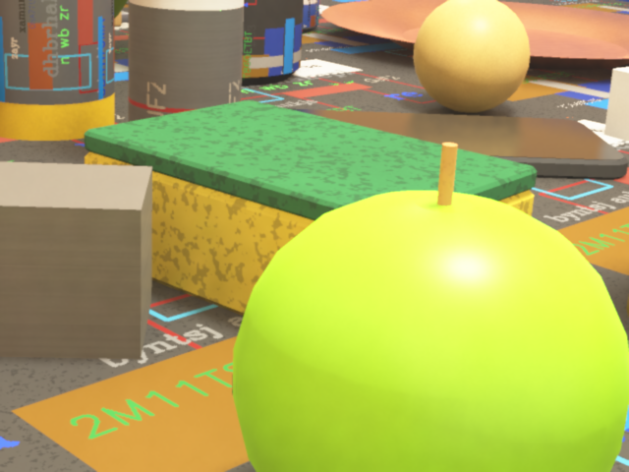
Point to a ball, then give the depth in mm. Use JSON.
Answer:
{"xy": [471, 54], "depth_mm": 524}

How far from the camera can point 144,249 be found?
0.899ft

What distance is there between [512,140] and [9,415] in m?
0.286

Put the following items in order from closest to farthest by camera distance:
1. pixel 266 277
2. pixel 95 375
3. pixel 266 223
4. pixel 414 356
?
1. pixel 414 356
2. pixel 266 277
3. pixel 95 375
4. pixel 266 223

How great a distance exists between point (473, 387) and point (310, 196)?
117mm

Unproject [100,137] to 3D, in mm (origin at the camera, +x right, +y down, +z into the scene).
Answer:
(-61, -28, 318)

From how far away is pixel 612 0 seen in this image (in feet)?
3.567

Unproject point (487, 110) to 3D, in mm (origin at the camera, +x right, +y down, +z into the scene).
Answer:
(88, -63, 566)

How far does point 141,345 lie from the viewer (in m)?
0.270

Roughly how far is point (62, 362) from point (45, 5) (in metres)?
0.221

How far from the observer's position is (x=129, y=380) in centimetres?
25.9

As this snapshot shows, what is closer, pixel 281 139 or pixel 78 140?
pixel 281 139

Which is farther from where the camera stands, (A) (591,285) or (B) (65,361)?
(B) (65,361)

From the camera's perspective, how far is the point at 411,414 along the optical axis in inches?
6.41

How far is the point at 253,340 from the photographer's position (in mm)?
182

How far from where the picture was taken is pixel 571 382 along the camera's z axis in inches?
6.60

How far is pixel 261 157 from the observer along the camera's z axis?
304mm

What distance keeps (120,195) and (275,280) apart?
0.311ft
